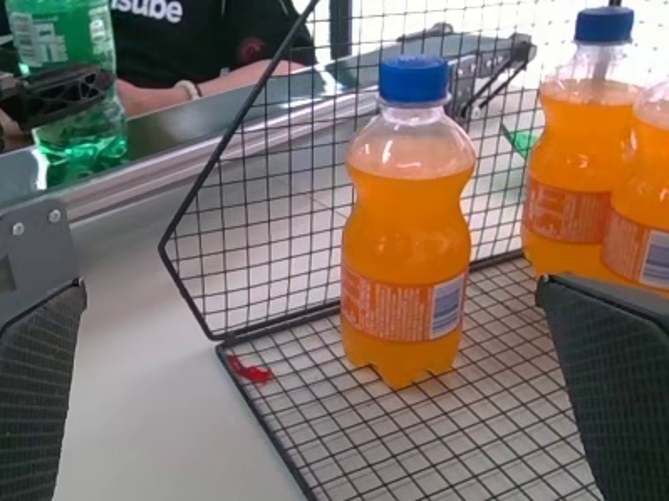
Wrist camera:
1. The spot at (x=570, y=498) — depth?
0.285m or so.
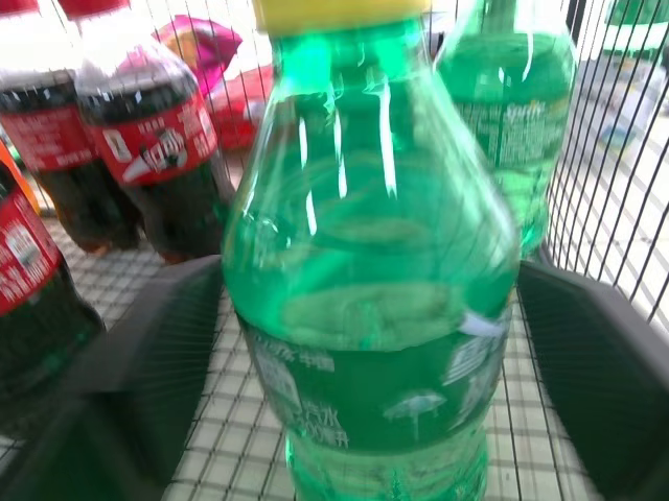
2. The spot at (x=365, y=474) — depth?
0.093m or so.
